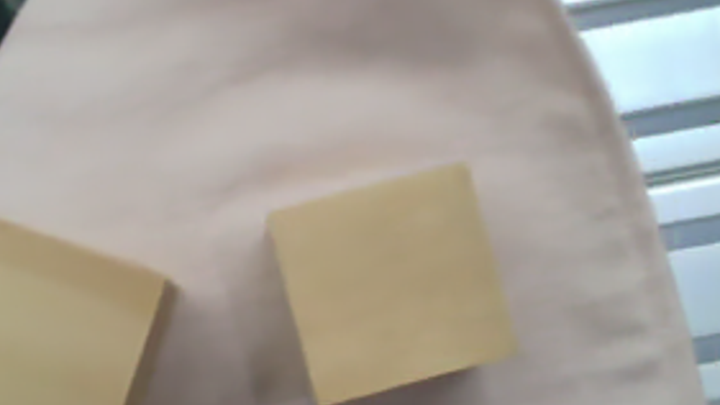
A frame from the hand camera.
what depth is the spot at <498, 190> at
Its depth is about 15 inches.

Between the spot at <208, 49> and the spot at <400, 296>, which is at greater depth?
Farther: the spot at <208, 49>

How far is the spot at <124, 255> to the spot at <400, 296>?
I get 4 inches.

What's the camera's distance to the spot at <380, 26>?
The depth is 16 inches.

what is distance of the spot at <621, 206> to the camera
Looks like 15 inches.

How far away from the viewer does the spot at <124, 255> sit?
That's 15 inches.

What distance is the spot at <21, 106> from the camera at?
It's about 15 inches away.

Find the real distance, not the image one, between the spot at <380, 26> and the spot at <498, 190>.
Around 3 inches, point to point.

